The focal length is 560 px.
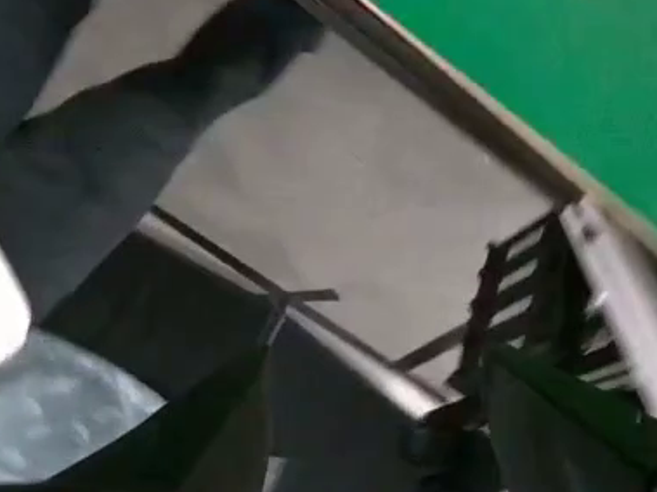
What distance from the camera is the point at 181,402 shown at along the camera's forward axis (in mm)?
79

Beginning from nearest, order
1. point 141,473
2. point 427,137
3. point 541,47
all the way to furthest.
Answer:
1. point 141,473
2. point 541,47
3. point 427,137

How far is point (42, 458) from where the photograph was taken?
159.0 centimetres

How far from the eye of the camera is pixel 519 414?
3.47 inches

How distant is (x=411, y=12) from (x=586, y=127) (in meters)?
0.103

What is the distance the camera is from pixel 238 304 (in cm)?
198.9

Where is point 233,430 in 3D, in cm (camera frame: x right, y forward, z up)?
(-1.3, 7.5, -2.5)

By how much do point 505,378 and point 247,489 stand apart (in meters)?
0.045

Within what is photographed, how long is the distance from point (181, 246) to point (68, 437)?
68.7 cm

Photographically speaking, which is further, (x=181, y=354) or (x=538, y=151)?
(x=181, y=354)

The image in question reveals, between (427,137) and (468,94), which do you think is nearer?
(468,94)

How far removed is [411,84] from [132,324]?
1.700 meters

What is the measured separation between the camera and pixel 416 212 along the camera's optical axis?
1.367 metres

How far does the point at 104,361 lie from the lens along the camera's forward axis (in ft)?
5.739

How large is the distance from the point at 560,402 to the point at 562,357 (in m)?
0.355

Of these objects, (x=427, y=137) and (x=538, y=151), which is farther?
(x=427, y=137)

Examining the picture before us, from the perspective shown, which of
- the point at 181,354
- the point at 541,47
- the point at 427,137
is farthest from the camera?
the point at 181,354

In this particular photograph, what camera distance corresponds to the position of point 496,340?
45.4 centimetres

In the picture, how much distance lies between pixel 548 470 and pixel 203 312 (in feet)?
6.270

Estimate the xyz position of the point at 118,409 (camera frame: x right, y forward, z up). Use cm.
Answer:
(-64.2, 171.1, -50.3)

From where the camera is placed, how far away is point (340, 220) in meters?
1.503

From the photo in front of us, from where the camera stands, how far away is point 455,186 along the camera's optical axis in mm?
1260

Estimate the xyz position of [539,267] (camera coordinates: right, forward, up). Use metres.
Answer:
(0.168, 0.445, -0.017)
